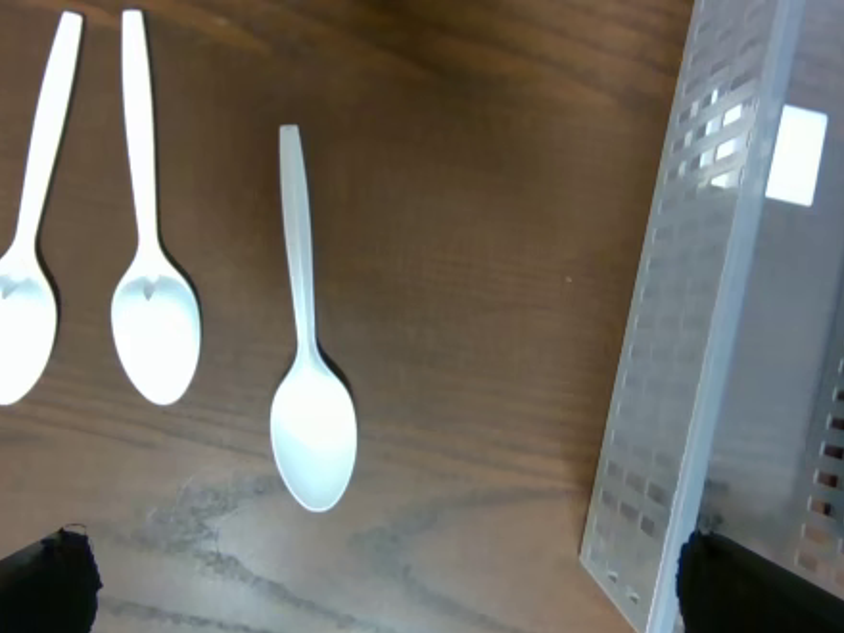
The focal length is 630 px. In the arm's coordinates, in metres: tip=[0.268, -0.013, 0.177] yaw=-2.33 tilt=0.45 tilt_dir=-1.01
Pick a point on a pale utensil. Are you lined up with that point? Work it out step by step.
Pale utensil: at (313, 430)
Where the gripper would land: (330, 413)
Offset right in the picture ≈ -0.008 m
Offset up in the picture ≈ -0.008 m
Picture right, in the arm's axes = (cos(yaw), sin(yaw)) = (cos(-2.33), sin(-2.33)) = (-0.688, -0.725)
Picture up, in the arm's axes = (-sin(yaw), cos(yaw)) = (0.725, -0.688)
Move = offset right · picture right + offset up · picture up = -0.008 · (-0.688, -0.725) + (-0.008) · (0.725, -0.688) = (0.000, 0.011) m
New position = tip + move = (0.268, -0.013) + (0.000, 0.011) = (0.268, -0.002) m
Length of the move = √(0.000² + 0.011²) = 0.011 m
Lined up (within 0.02 m)? 0.011 < 0.02, so yes
